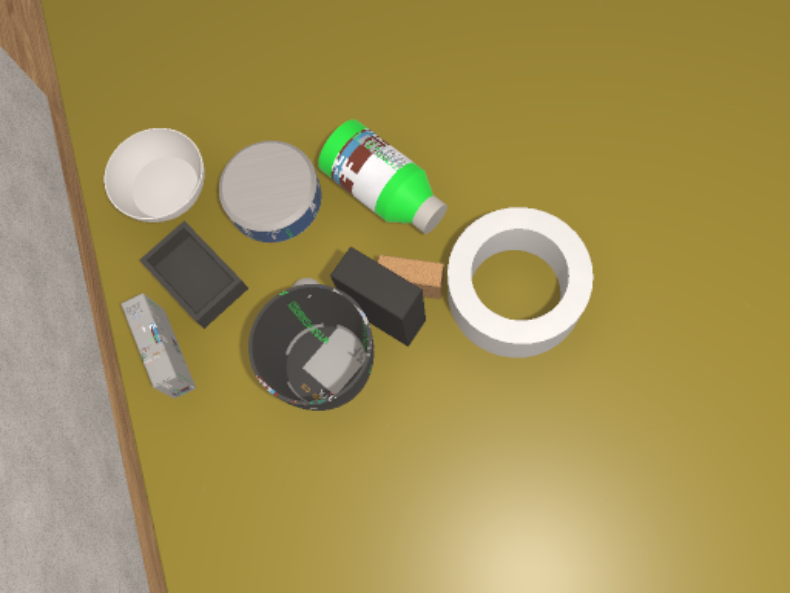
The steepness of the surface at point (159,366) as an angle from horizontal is 0°.
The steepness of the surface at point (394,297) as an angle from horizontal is 0°.
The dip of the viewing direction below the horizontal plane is 72°.
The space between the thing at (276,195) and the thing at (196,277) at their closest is 1.1 in.
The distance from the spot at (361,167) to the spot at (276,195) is 3.0 in.
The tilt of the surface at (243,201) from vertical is 90°.
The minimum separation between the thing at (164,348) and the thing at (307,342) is 2.7 in.
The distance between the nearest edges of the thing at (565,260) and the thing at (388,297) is 0.9 in.
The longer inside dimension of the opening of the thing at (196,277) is 2.7 in.
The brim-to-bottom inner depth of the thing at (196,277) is 0.7 in.
